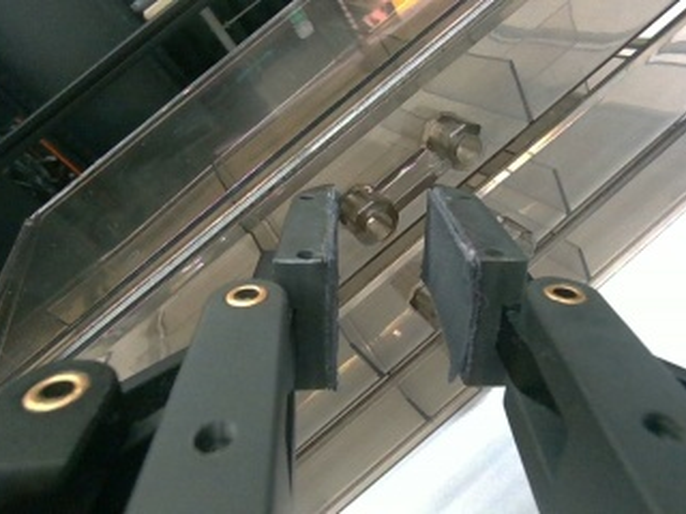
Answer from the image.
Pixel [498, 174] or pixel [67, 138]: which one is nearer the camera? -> Pixel [498, 174]
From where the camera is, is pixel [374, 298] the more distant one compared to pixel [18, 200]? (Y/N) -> N
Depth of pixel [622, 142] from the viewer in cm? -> Roughly 13.0 centimetres
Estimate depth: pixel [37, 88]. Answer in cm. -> Roughly 133.9 centimetres
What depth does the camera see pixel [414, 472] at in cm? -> Roughly 14.9 centimetres
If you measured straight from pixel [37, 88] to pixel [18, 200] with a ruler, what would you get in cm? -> Roughly 32.1 centimetres
